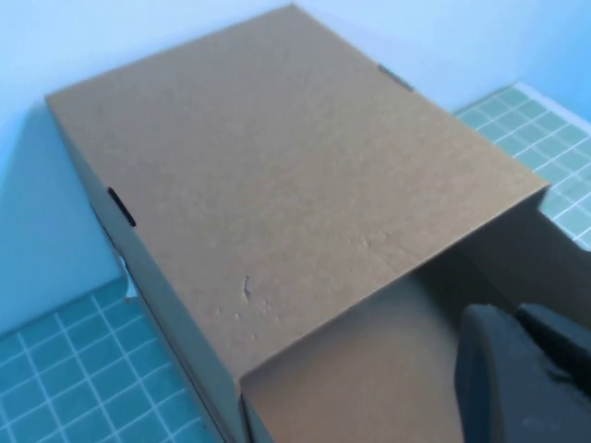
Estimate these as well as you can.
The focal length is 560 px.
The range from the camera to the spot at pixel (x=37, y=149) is 523 millimetres.
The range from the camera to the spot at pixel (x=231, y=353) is 336 millimetres.
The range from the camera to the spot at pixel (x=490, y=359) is 91 millimetres.
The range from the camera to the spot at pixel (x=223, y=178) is 422 millimetres.
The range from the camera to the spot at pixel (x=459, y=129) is 454 millimetres.
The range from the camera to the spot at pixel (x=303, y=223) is 395 millimetres.
